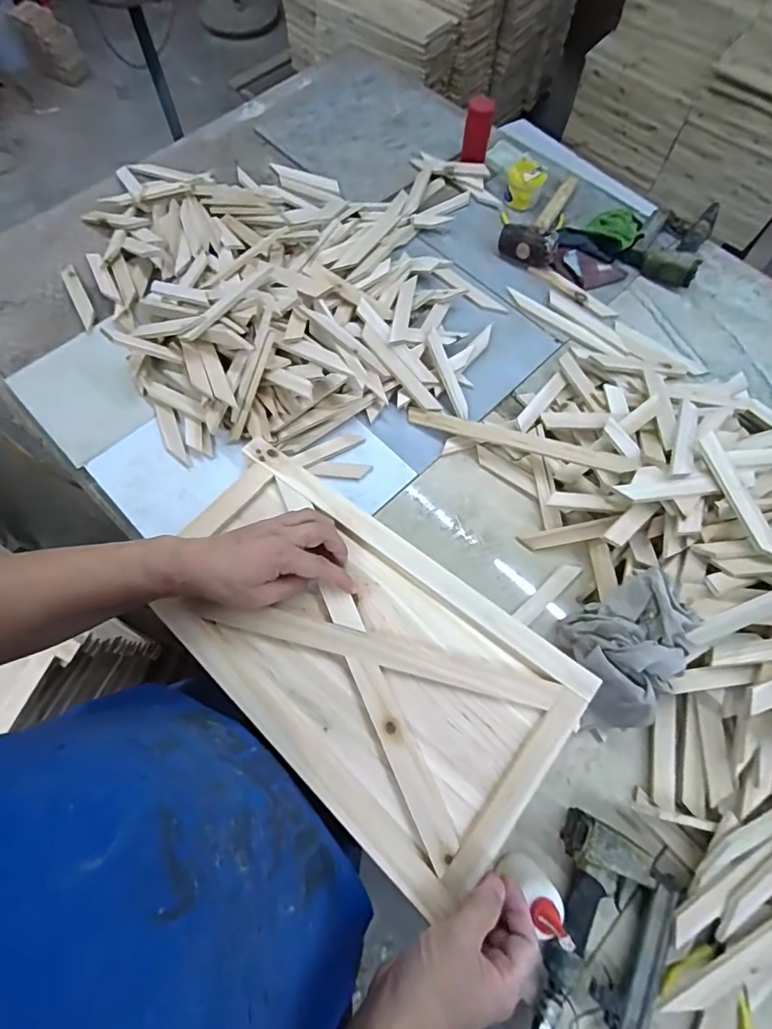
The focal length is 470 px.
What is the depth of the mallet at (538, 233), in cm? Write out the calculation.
Edges: (568, 177), (537, 269)
True span ≈ 20.3 cm
Span in the image = sqrt((568 - 537)^2 + (269 - 177)^2) = 97 px
Depth = focal length * true span / span in the image = 470 * 20.3 / 97 = 98.4 cm
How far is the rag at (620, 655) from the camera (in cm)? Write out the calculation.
Edges: (561, 647), (667, 577)
True span ≈ 17.1 cm
Span in the image = sqrt((667 - 561)^2 + (647 - 577)^2) = 127 px
Depth = focal length * true span / span in the image = 470 * 17.1 / 127 = 63.3 cm
